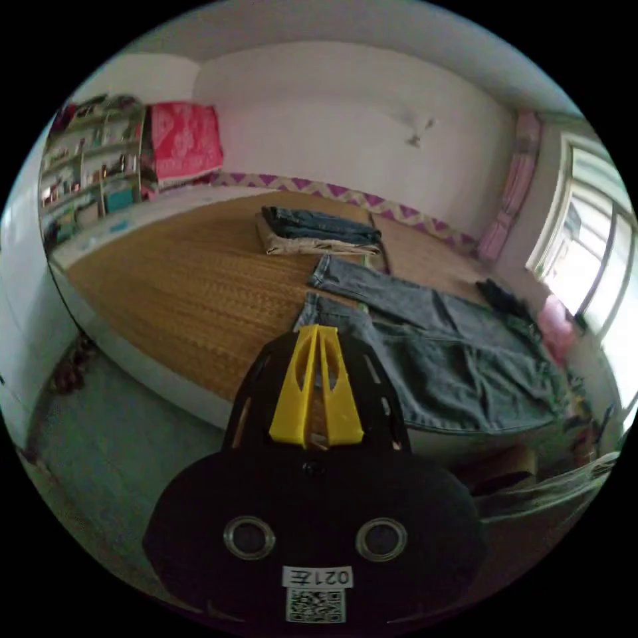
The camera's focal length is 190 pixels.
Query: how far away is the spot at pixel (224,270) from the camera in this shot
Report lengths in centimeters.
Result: 43.9 centimeters
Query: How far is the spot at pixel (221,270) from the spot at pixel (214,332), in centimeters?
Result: 22.3 centimeters
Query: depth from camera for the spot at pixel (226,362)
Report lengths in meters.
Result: 0.262 meters
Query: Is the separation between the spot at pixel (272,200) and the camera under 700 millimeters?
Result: no
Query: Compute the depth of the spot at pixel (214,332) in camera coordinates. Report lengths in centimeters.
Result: 29.5 centimeters
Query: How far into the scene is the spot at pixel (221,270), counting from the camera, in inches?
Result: 17.2 inches
